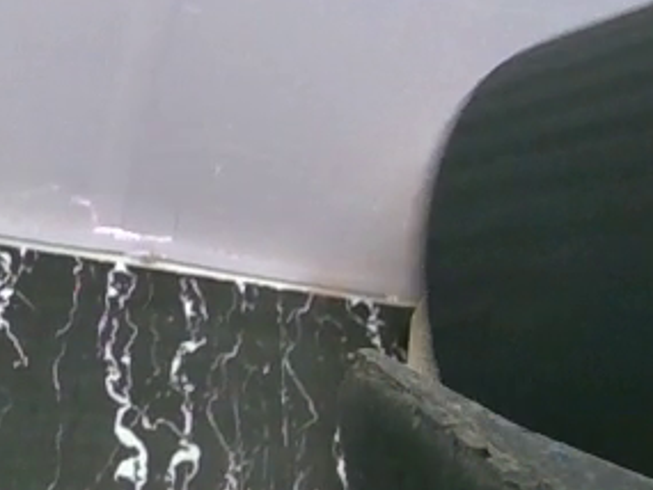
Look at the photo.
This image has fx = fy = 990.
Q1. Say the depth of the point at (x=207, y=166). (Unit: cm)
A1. 81.4 centimeters

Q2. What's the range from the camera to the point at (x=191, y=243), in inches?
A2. 34.0 inches

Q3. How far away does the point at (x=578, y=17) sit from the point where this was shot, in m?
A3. 0.759 meters

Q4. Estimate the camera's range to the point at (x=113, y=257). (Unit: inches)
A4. 33.0 inches

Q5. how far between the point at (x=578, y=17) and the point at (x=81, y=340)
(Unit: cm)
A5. 43.1 centimeters

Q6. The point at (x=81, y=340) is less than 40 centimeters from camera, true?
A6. no

